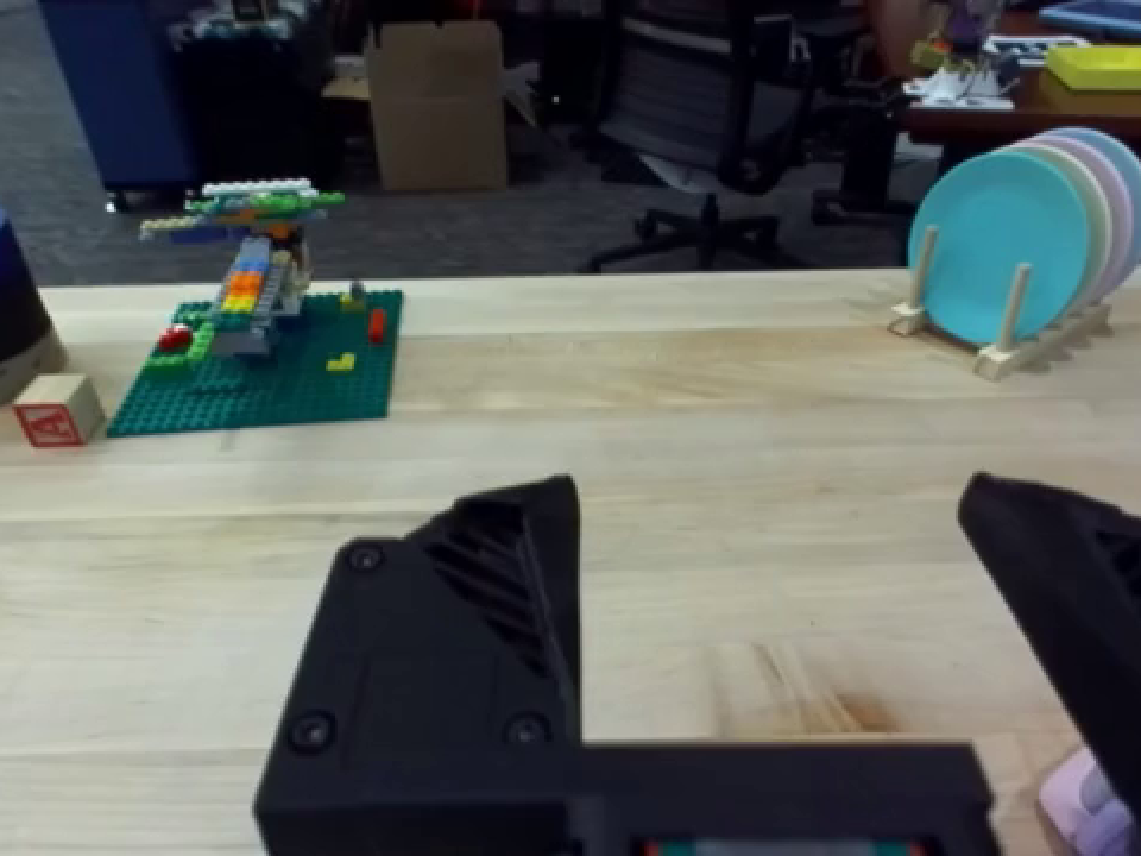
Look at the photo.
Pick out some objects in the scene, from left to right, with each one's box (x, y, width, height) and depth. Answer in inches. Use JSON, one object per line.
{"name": "wooden letter block", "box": [14, 373, 91, 74], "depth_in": 19.0}
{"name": "green lego baseplate", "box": [107, 290, 295, 148], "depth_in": 21.3}
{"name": "colorful lego model", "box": [107, 178, 295, 260], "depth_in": 18.7}
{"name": "cardboard box", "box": [366, 21, 143, 169], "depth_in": 119.7}
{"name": "black office chair", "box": [582, 0, 231, 273], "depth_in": 84.3}
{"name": "teal plate", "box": [908, 150, 183, 195], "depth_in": 20.7}
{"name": "light purple object", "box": [1032, 133, 107, 171], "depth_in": 20.2}
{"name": "light purple object", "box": [1039, 749, 95, 107], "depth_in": 11.4}

